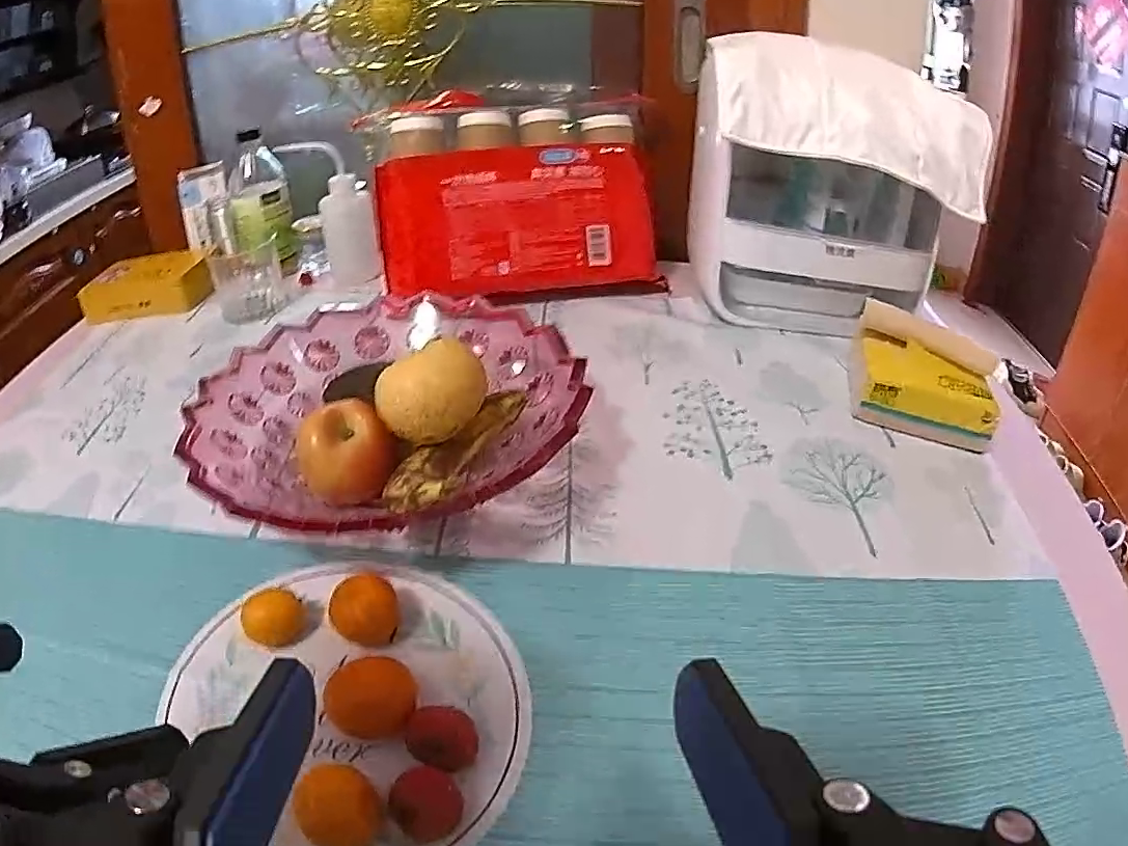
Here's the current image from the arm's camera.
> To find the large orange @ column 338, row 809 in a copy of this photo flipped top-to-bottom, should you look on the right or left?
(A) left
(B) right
(A) left
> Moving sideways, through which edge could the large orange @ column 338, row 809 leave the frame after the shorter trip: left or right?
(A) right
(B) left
(B) left
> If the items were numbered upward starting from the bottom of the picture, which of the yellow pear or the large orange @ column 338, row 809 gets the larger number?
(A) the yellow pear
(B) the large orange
(A) the yellow pear
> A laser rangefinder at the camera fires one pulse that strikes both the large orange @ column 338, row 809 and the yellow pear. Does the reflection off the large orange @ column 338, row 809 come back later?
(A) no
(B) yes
(A) no
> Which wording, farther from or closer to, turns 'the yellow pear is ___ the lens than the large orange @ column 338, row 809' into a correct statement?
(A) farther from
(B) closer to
(A) farther from
